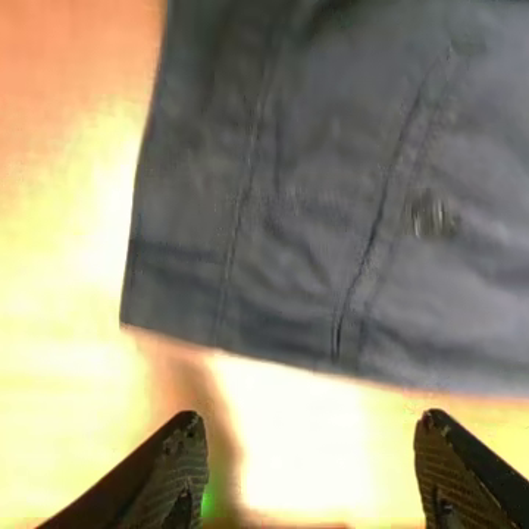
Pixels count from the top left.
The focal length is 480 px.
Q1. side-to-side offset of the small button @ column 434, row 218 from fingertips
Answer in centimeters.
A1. right 5.4 centimetres

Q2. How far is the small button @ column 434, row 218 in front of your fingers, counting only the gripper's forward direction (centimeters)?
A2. roughly 12.7 centimetres

